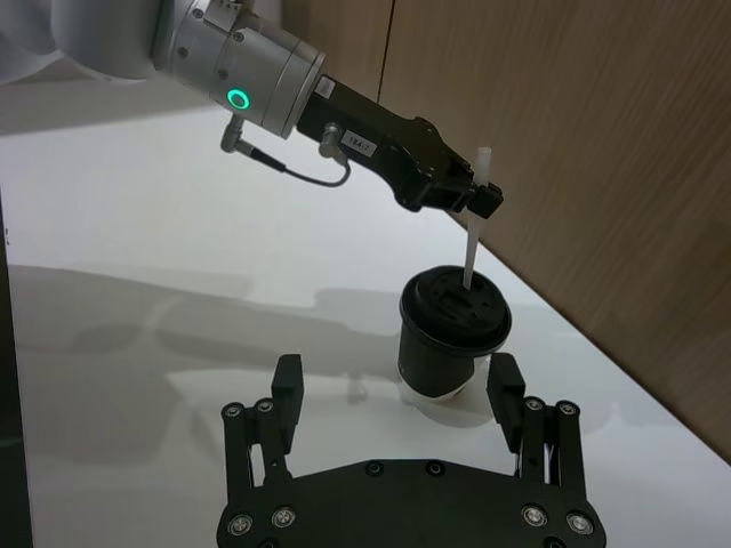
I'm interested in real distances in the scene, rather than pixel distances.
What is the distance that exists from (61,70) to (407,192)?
2.634ft

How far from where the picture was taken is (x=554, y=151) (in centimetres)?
46.2

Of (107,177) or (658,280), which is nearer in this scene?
(658,280)

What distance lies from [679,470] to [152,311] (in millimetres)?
506

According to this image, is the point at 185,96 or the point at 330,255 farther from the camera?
the point at 185,96

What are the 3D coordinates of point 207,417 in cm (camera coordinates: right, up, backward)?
(-13.4, -12.0, -37.3)

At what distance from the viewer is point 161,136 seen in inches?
26.98

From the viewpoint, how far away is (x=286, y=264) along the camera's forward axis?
51.3 centimetres

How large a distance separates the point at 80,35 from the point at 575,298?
19.15 inches

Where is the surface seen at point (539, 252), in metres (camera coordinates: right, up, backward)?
(0.198, 0.024, -0.516)

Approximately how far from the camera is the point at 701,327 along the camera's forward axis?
0.387 metres

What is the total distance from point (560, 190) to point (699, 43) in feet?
0.547

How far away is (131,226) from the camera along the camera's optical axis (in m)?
0.528

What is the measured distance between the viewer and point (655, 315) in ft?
1.381

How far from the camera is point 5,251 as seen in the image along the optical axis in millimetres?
475

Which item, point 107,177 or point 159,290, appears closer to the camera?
point 159,290

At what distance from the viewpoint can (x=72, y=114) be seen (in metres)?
0.700

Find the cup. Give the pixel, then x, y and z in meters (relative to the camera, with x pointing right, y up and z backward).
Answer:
[451, 331], at (0.064, -0.044, -0.340)
